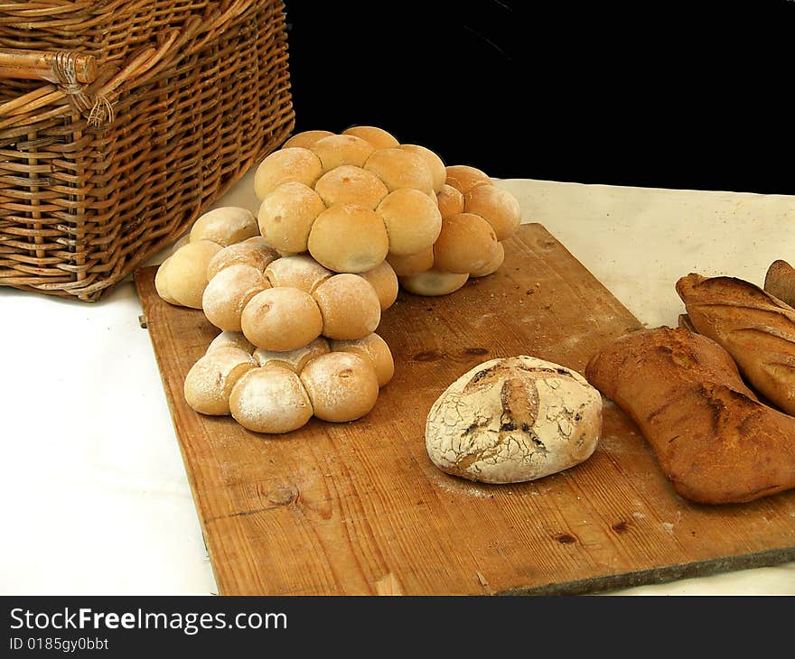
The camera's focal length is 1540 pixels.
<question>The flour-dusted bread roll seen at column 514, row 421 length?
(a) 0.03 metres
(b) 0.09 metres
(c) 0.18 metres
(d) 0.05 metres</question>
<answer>c</answer>
